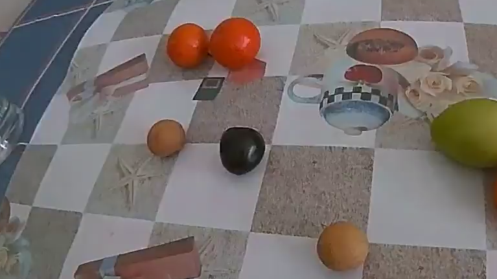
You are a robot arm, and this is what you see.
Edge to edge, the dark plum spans 3 cm.
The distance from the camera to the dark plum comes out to 24 cm.
